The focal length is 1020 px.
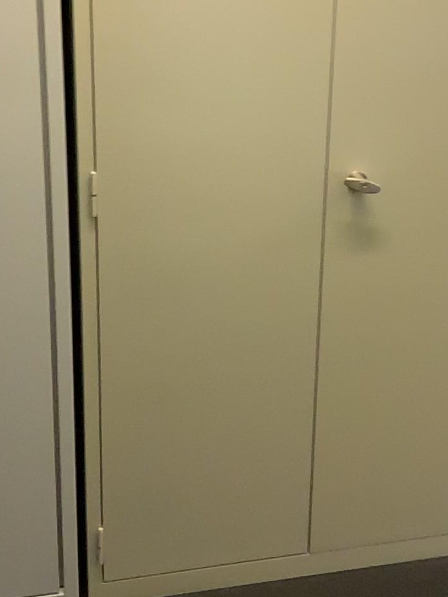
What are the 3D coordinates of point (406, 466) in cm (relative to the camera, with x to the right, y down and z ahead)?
(41, 38, 238)

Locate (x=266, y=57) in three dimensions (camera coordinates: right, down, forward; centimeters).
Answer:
(8, -46, 191)

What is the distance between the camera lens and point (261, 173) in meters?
2.01

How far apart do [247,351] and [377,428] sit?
372mm

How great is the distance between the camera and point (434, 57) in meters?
1.98

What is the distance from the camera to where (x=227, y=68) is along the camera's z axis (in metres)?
1.91

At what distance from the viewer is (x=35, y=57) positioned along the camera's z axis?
1.80 m

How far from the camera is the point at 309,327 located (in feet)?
7.13

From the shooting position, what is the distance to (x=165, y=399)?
7.12 ft

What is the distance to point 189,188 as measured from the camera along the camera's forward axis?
1.99 meters

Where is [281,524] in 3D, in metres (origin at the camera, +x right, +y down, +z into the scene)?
(0.13, 0.50, 2.37)

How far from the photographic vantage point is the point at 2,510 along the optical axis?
7.12 feet

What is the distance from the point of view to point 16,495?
2.16 meters
